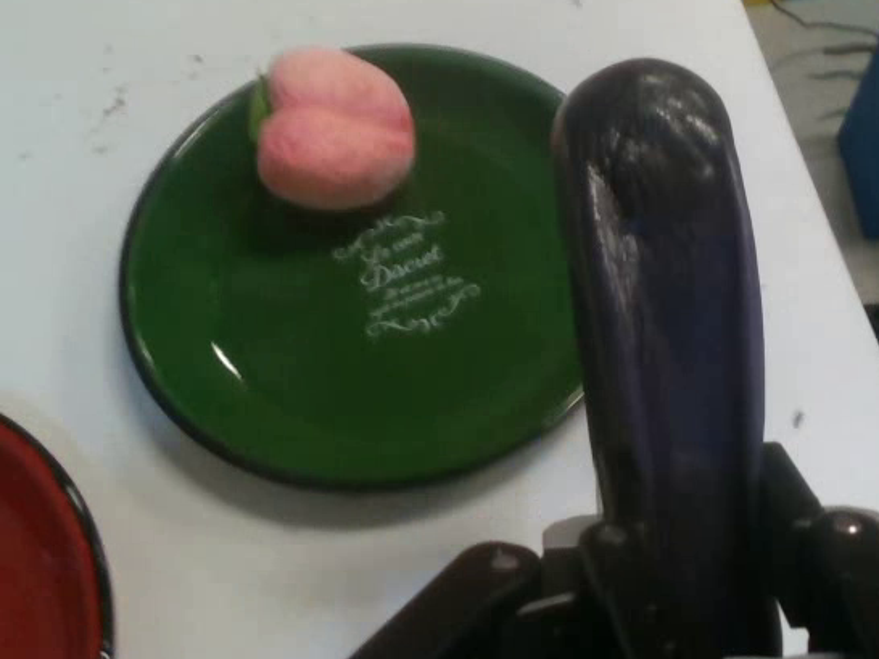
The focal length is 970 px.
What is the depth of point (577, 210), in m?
0.178
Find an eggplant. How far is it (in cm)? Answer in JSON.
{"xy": [664, 321], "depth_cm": 17.4}
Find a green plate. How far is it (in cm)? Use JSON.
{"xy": [345, 387], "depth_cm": 40.8}
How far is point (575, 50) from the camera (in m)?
0.504
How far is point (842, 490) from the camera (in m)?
0.395
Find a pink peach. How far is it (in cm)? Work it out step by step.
Location: (335, 128)
Endpoints: (335, 49), (335, 210)
Apparent span = 210 - 49 = 161 px
True span ~ 7.1 cm
Depth = focal length * true span / apparent span = 970 * 7.1 / 161 = 42.8 cm
